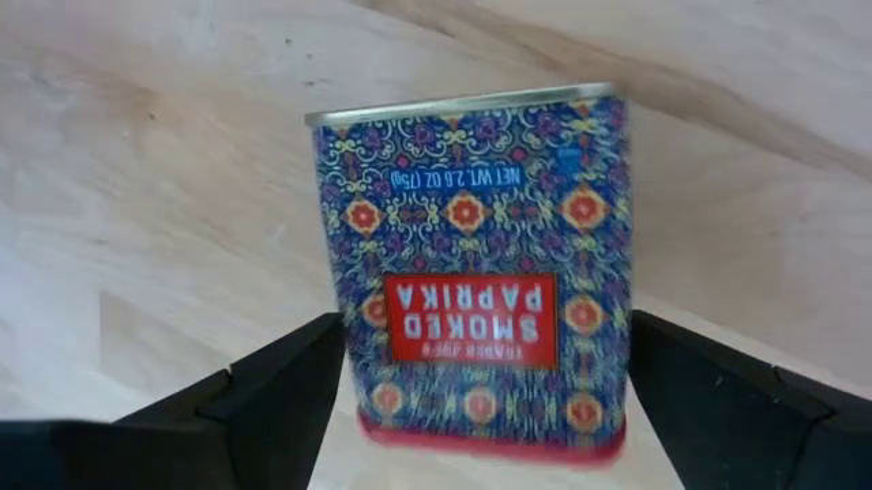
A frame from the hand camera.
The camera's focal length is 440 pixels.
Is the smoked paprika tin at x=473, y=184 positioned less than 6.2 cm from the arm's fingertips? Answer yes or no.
Yes.
